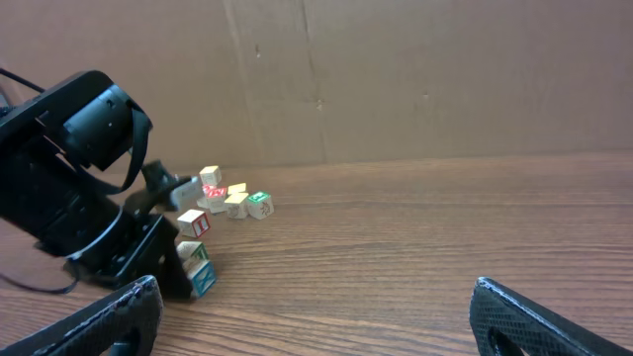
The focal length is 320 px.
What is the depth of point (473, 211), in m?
0.433
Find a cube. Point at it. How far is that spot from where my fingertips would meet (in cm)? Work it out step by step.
Where the fingertips would meet: pixel (312, 294), depth ≈ 9.5 cm
Cube: pixel (235, 202), depth ≈ 49.8 cm
Forward = object depth - fingertip depth = 49.8 - 9.5 = 40.3 cm
Right of the fingertips ≈ -12.0 cm
Down from the fingertips ≈ 0.4 cm
Straight-line distance = sqrt(forward^2 + right^2 + down^2) = sqrt(40.3^2 + (-12.0)^2 + 0.4^2) = 42.1 cm
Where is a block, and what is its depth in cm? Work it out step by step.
Pixel: (260, 201)
Edge pixels: (257, 192), (263, 218)
Apparent size = sqrt((263 - 257)^2 + (218 - 192)^2) = 27 px
True size ≈ 4.1 cm
Depth = focal length * true size / apparent size = 320 * 4.1 / 27 = 48.6 cm
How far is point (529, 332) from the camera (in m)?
0.070
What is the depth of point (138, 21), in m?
0.627
